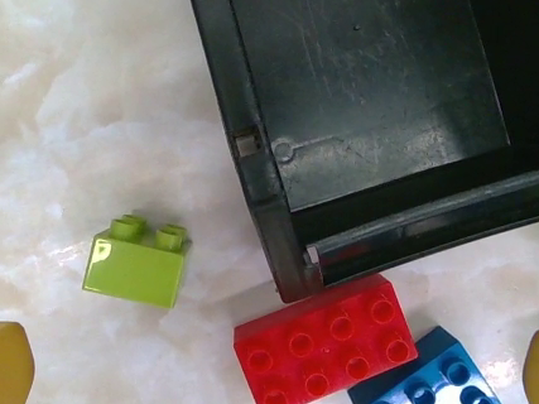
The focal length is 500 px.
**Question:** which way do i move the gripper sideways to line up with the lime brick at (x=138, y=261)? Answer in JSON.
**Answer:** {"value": "left"}

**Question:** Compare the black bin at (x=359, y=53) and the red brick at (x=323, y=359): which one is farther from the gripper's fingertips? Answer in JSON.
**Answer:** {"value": "black bin"}

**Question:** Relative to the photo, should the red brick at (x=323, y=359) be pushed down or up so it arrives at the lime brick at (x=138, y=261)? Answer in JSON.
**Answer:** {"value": "up"}

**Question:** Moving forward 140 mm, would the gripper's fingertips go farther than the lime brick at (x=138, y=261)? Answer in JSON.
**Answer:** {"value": true}

